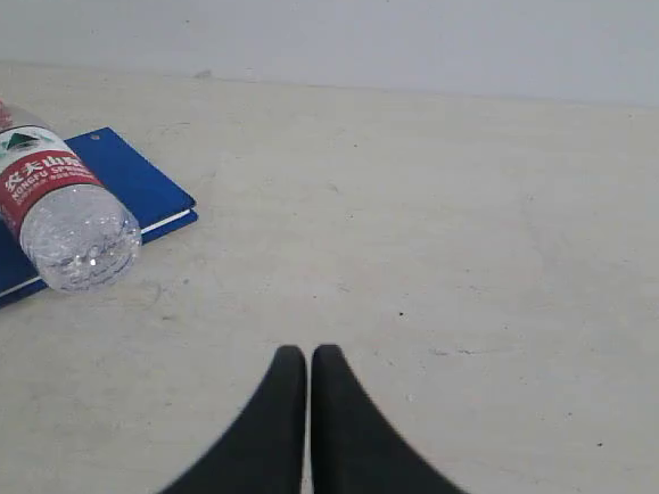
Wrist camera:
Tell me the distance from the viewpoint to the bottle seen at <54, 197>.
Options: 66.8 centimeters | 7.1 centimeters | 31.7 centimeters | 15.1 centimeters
31.7 centimeters
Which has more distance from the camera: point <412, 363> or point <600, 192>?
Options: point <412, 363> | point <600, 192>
point <600, 192>
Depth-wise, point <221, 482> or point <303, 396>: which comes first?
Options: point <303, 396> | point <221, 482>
point <221, 482>
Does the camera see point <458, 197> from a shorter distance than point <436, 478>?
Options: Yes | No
No
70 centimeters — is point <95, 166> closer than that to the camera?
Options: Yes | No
Yes
